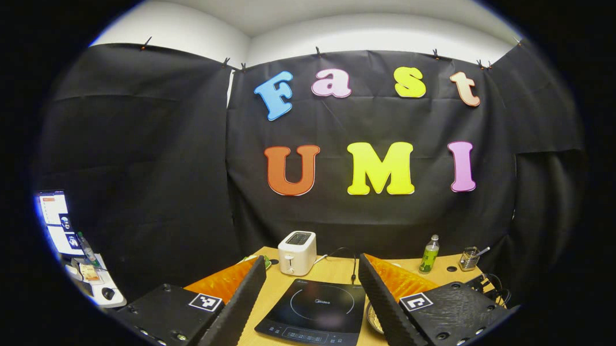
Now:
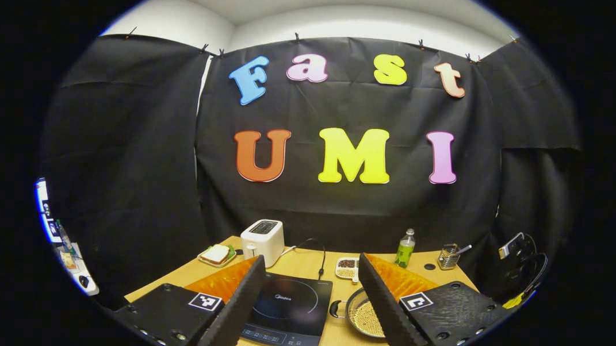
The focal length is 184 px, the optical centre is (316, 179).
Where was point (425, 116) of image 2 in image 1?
[445, 127]
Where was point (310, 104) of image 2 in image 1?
[336, 119]
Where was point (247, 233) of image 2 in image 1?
[283, 244]
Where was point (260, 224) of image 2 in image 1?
[294, 235]
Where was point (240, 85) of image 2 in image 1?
[266, 101]
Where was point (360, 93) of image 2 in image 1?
[384, 107]
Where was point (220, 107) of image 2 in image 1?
[247, 123]
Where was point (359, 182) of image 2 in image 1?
[386, 193]
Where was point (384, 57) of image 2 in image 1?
[403, 70]
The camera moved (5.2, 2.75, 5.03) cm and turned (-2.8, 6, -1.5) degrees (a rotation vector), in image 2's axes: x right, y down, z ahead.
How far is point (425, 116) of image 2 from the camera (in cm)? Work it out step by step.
In image 1: (445, 127)
Lens distortion: too large to triangulate
Estimated depth ≈ 74.4 cm
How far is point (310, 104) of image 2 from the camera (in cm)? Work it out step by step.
In image 1: (336, 119)
Lens distortion: too large to triangulate
Estimated depth ≈ 81.6 cm
